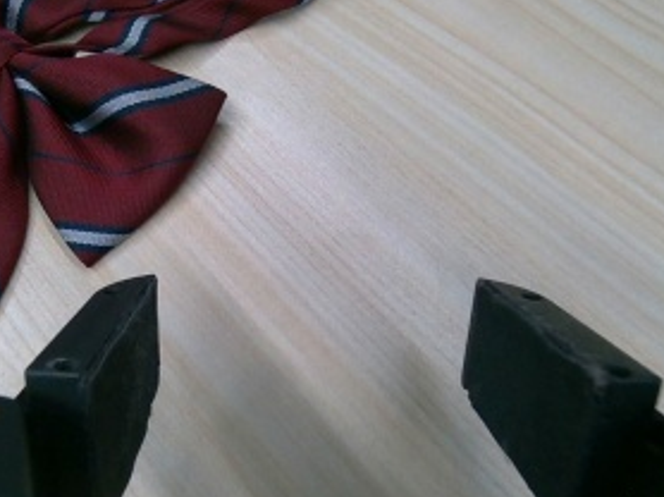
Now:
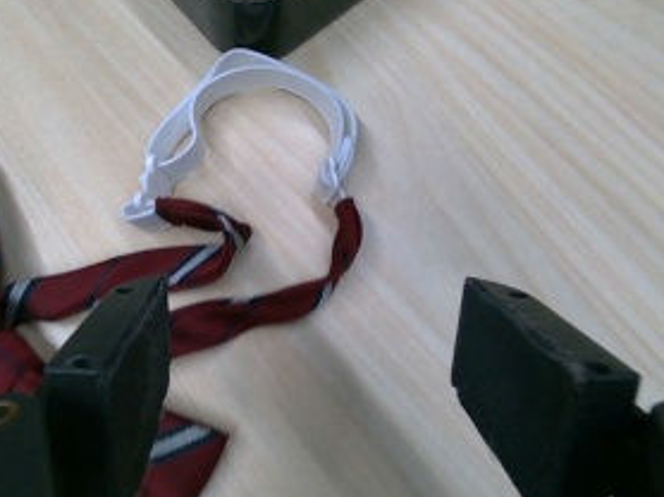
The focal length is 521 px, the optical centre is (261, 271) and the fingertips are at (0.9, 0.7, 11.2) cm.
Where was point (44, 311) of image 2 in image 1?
[41, 23]
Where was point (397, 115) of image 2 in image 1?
out of view
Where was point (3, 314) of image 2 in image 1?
[4, 15]
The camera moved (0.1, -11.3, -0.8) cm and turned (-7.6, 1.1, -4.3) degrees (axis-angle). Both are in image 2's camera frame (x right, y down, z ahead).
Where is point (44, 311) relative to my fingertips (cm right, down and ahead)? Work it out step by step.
Same point in image 1: (41, 23)
Lens distortion: small
Corrected for the turn = (41, 23) rotated by (7.6, -1.1, 4.3) degrees = (35, -89)
Disparity in y = -89 - 311 = -400 px
Pixels from centre = -89 - 271 = -360 px
Depth = (focal length * move down - pixels from centre * move ahead) / disparity = (521 * (-11.3) - (-360) * (-0.8)) / (-400) = (-5887.3 - 288) / (-400) = -6175.3 / (-400) = 15.4 cm
Right of the camera = (x - centre x) * depth / focal length = (44 - 261) * 15.4 / 521 = -6.4 cm
Down from the camera = (y - centre y) * depth / focal length = (311 - 271) * 15.4 / 521 = 1.2 cm
Offset = (right, down, depth) - fingertips = (-6.4, 1.2, 15.4) - (0.9, 0.7, 11.2) = (-7.3, 0.5, 4.2) cm
Is that point where the fingertips would close? no
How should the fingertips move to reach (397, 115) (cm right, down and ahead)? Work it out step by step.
Same point in image 1: out of view, so can't triangulate
Depth by eye: about 17.0 cm
Right of the camera = (x - centre x) * depth / focal length = (397 - 261) * 17.0 / 521 = 4.4 cm
Down from the camera = (y - centre y) * depth / focal length = (115 - 271) * 17.0 / 521 = -5.1 cm
Offset = (right, down, depth) - fingertips = (4.4, -5.1, 17.0) - (0.9, 0.7, 11.2) = (3.5, -5.8, 5.8) cm
Is that point where the fingertips would close? no
